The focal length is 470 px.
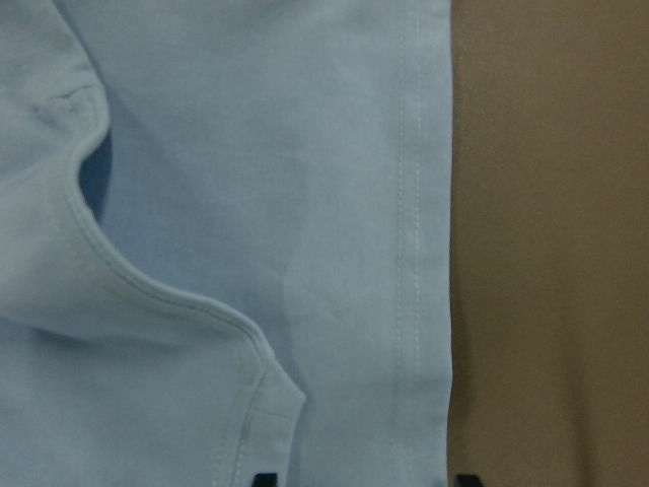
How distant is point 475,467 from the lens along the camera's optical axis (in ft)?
0.535

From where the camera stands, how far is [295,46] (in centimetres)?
17.8

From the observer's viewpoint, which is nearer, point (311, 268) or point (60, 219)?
point (60, 219)

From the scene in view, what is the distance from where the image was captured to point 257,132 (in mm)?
176

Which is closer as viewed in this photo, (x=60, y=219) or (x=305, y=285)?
(x=60, y=219)

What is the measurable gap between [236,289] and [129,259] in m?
0.041

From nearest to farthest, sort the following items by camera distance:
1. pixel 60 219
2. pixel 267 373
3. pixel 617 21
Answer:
pixel 60 219
pixel 267 373
pixel 617 21

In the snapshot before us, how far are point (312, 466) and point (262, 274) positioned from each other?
0.223 feet

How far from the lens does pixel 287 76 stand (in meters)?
0.177

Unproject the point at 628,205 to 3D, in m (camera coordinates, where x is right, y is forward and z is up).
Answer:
(0.111, 0.172, 0.013)

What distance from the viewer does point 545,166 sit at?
17.3 centimetres

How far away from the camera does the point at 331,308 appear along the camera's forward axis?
0.164m

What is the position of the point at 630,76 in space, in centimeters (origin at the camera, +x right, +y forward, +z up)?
(11.5, 17.6, 6.2)

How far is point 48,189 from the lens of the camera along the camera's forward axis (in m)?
0.130

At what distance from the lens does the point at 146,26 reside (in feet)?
0.590

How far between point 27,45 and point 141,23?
0.140 ft

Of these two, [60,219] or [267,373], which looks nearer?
[60,219]

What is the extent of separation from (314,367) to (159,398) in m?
0.054

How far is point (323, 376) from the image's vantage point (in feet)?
0.525

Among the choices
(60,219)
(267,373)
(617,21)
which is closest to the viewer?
(60,219)

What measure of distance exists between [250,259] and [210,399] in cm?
5.0

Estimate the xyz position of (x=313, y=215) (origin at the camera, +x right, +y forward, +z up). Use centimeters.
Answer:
(-0.4, 17.2, 1.0)
